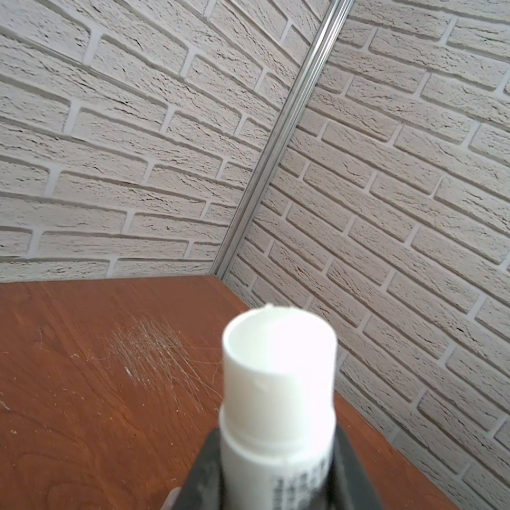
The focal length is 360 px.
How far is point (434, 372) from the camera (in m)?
0.63
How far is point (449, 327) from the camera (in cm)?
62.1
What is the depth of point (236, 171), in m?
0.79
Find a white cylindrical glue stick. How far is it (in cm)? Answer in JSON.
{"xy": [277, 414], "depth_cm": 6.6}
